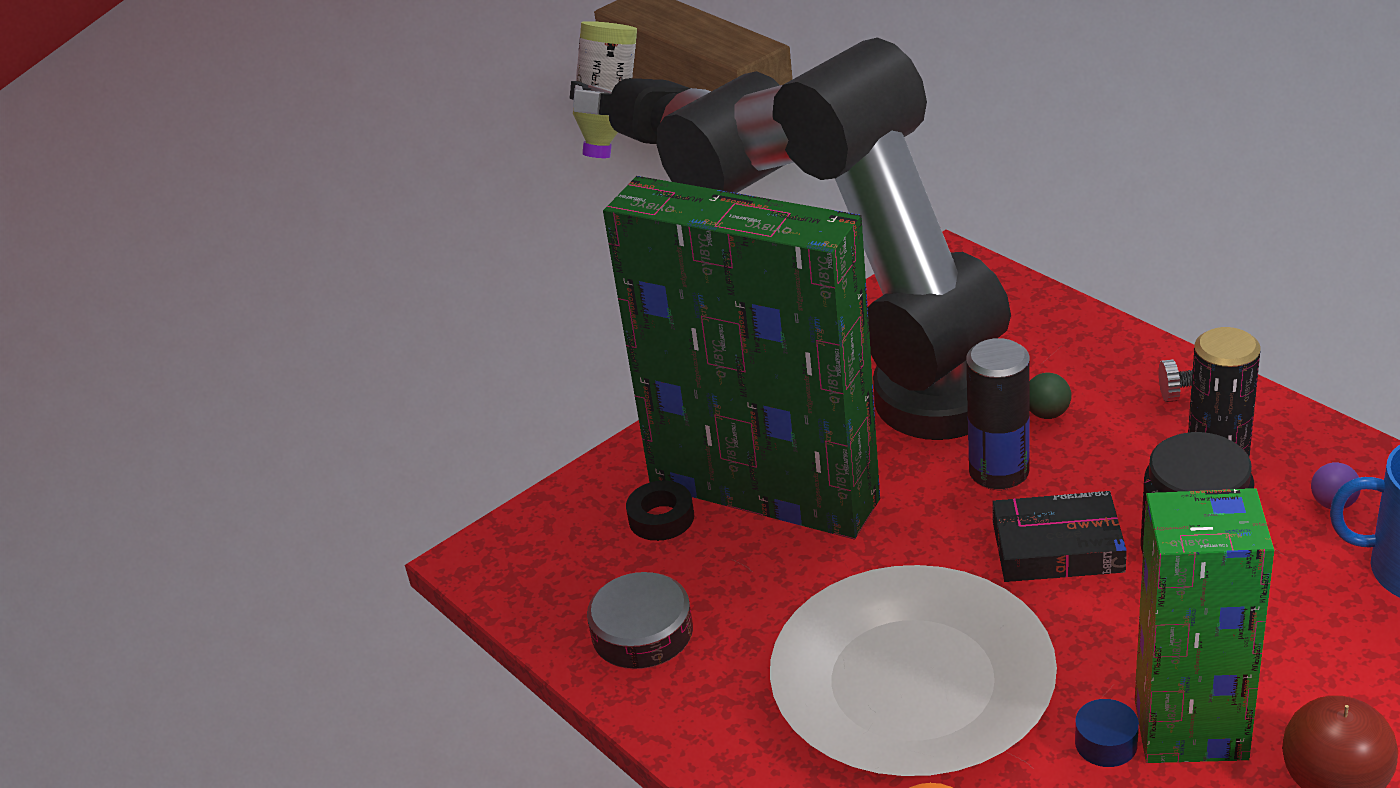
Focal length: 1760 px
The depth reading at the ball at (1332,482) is 1.46 metres.
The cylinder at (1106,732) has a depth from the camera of 1.30 metres.
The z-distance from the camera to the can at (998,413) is 1.50 metres.
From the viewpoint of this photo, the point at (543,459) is 2.71 metres away.
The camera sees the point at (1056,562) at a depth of 1.45 metres.
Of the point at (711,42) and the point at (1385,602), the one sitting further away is the point at (711,42).
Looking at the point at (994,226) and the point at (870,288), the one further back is the point at (994,226).
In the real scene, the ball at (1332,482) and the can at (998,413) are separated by 0.28 metres, point to point.
